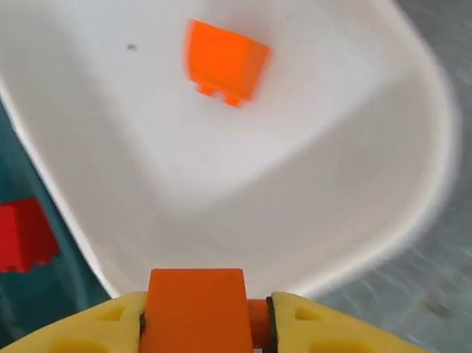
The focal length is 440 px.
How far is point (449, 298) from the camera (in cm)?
19.5
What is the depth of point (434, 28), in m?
0.191
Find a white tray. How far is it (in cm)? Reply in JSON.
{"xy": [332, 177], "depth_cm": 21.1}
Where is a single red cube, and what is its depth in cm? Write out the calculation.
Location: (16, 234)
Endpoints: (13, 202), (25, 271)
Span in pixels = sqrt((25 - 13)^2 + (271 - 202)^2) = 70 px
Real span: about 4.5 cm
Distance from the camera = focal length * real span / span in pixels = 440 * 4.5 / 70 = 28.3 cm
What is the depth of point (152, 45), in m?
0.251
